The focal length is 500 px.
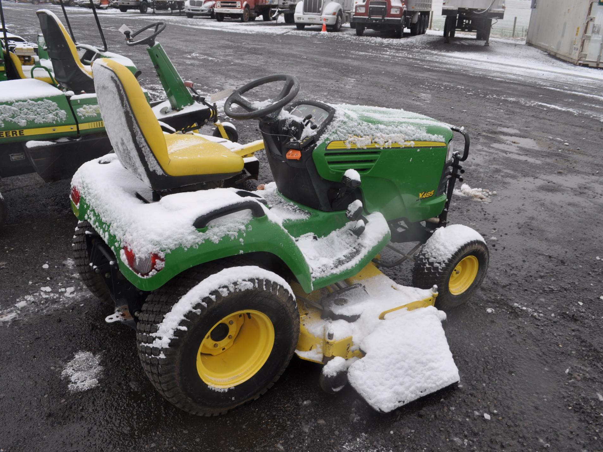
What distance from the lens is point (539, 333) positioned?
329cm

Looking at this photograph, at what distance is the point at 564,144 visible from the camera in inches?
292

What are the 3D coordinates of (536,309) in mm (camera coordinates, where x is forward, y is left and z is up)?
(3549, -1678, -599)

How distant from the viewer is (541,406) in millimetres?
2670

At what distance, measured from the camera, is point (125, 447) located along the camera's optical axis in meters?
2.34

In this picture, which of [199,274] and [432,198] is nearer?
[199,274]

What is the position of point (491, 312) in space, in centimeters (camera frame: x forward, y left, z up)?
(349, -133, -61)

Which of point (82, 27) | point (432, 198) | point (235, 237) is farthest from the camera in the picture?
point (82, 27)

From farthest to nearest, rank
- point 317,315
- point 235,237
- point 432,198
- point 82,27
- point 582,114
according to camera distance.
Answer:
point 82,27 > point 582,114 > point 432,198 > point 317,315 > point 235,237

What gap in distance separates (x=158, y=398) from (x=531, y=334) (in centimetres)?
236

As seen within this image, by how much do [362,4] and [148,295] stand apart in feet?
59.3

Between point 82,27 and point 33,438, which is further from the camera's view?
point 82,27

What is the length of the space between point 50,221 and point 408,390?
368cm

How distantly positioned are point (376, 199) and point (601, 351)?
171 cm

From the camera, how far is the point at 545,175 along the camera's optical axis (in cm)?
621

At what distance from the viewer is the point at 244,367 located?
2.52 metres

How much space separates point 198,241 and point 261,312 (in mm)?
465

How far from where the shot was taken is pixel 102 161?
301cm

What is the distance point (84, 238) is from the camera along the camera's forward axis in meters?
3.05

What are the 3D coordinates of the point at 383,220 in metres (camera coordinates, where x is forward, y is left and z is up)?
(3.13, -0.51, 0.04)

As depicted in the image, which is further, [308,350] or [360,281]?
[360,281]

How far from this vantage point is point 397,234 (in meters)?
3.64

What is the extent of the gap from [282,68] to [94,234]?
385 inches
